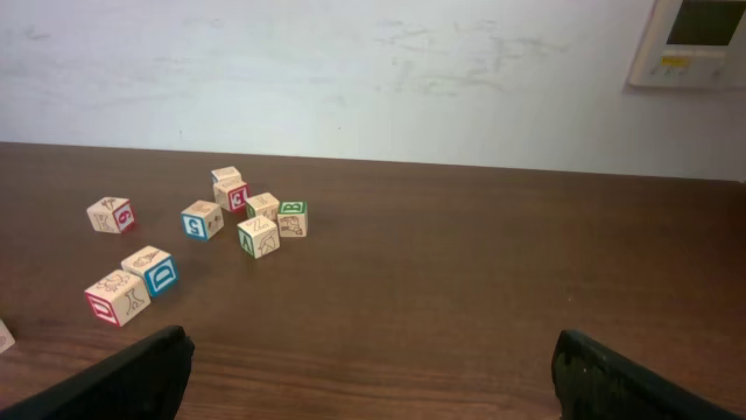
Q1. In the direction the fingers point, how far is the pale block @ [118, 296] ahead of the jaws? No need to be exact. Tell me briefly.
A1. It's 17 centimeters.

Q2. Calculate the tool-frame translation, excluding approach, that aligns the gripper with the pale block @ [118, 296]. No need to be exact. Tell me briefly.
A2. Move the gripper 20 centimeters left and 12 centimeters down.

